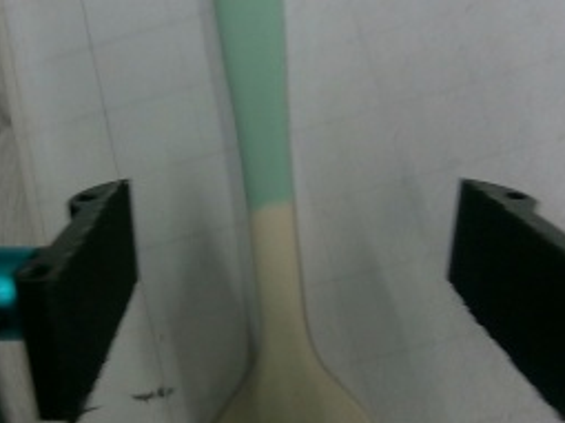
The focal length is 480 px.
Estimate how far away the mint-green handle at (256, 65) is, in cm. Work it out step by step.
Actual size ≈ 1.6 cm
Endpoints: (228, 69), (285, 62)
Size in the image = √((285 − 228)² + (69 − 62)²) = 57 px
Distance = focal length × actual size ÷ size in the image = 480 × 1.6 ÷ 57 = 13.5 cm
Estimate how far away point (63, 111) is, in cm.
13.5
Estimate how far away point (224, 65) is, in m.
0.13
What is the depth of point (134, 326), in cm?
12.4
